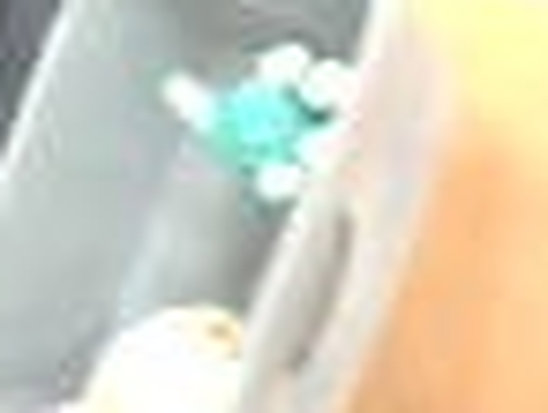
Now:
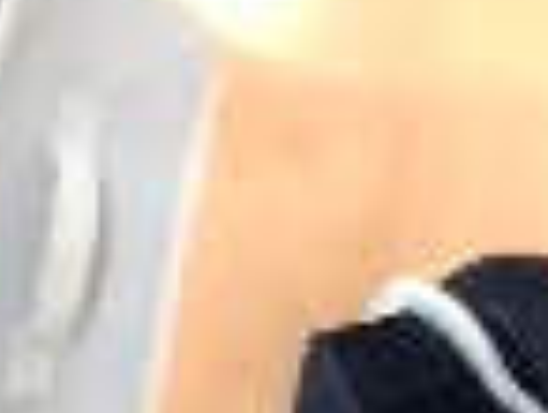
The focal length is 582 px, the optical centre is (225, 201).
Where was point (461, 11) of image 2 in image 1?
out of view
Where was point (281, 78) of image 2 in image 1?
[506, 151]
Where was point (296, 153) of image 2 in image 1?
[510, 226]
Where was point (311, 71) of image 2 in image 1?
[537, 153]
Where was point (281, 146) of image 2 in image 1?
[497, 215]
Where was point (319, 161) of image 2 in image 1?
[530, 239]
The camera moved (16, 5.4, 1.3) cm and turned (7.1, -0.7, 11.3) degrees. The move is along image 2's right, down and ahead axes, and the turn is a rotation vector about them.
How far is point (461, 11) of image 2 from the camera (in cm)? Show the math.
Match in image 1: out of view, so can't triangulate
Depth by eye ≈ 31.9 cm
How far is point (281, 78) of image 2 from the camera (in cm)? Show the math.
Match in image 1: (506, 151)
Lens distortion: too large to triangulate
Depth by eye ≈ 37.4 cm
